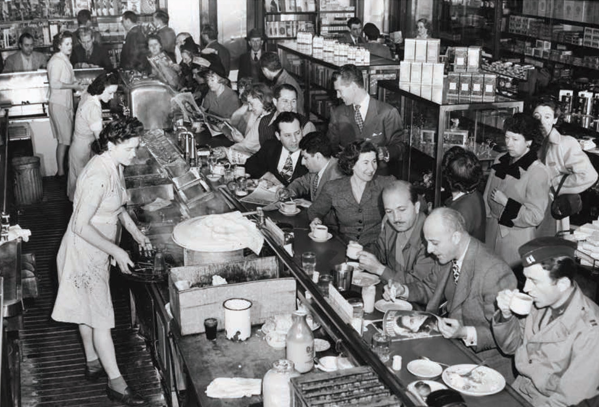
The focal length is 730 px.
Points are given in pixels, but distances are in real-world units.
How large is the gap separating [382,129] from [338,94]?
0.53 m

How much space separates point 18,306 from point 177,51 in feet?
27.3

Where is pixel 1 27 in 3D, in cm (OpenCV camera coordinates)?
(-464, -275, 1139)

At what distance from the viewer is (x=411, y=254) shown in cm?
398

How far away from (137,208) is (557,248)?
3.22 meters

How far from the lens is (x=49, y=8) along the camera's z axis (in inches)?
472

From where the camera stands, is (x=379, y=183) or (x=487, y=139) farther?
(x=487, y=139)

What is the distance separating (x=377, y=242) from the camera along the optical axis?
171 inches

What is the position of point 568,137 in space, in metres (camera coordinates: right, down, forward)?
(1.99, -0.49, 5.38)

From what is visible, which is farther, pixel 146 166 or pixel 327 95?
pixel 327 95

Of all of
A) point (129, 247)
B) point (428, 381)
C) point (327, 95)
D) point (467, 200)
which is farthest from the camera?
point (327, 95)

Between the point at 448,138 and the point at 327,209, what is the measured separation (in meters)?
1.94

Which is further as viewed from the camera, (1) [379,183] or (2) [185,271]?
(1) [379,183]

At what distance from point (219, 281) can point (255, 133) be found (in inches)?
128

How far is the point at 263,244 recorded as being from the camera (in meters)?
3.96

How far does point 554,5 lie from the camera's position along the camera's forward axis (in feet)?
30.9

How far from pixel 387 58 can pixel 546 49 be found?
2.12m

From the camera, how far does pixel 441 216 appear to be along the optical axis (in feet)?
10.8

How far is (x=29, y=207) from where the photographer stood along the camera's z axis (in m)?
8.00

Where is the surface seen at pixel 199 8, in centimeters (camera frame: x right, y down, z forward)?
(-174, -339, 1270)

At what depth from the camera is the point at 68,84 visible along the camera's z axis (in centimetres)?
867

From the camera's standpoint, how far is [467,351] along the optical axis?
2.98 metres

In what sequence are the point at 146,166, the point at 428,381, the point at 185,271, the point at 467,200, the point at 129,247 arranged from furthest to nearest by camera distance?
the point at 146,166 > the point at 129,247 > the point at 467,200 > the point at 185,271 > the point at 428,381
